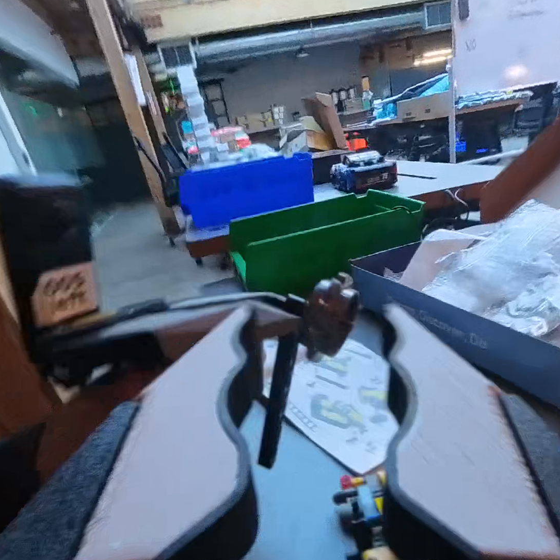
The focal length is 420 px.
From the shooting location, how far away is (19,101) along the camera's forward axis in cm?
557.4

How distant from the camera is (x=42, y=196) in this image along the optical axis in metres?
0.244

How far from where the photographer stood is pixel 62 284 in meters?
0.259

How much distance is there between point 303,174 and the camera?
943 mm

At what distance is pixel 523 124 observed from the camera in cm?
400.1

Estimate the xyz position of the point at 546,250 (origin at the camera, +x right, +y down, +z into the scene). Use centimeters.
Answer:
(31.1, -3.2, 46.4)

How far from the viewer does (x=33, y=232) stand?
242 mm

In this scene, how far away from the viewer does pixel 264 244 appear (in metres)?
0.601

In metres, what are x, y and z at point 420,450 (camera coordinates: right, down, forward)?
(0.028, 0.033, 0.074)

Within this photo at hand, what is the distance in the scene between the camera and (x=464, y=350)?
1.273 feet

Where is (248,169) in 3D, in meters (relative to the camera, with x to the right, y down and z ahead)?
(-0.057, -0.215, 0.926)

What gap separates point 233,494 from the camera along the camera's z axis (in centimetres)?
6.7
